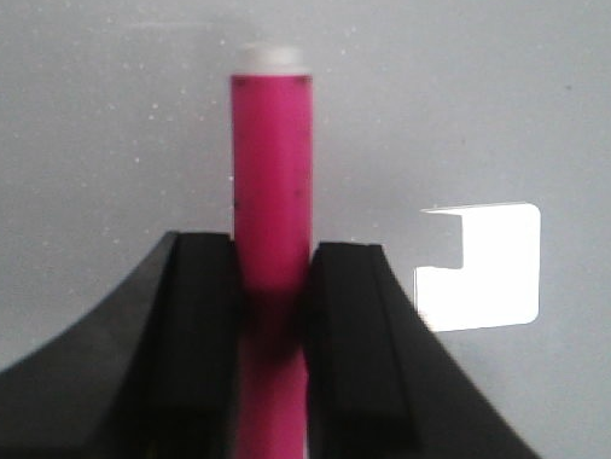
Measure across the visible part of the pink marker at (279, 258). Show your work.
Physical size ≈ 1.3 cm
Endpoints: (239, 258), (308, 258)
Apparent size = 308 − 239 = 69 px
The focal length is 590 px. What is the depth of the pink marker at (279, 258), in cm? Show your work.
Distance from the camera = focal length × physical size ÷ apparent size = 590 × 1.3 ÷ 69 = 11.1 cm
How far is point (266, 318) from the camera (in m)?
0.107
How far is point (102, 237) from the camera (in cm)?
12.3
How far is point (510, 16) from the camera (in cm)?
12.3
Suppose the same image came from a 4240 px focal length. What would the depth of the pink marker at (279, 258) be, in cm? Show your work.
Distance from the camera = focal length × physical size ÷ apparent size = 4240 × 1.3 ÷ 69 = 79.9 cm
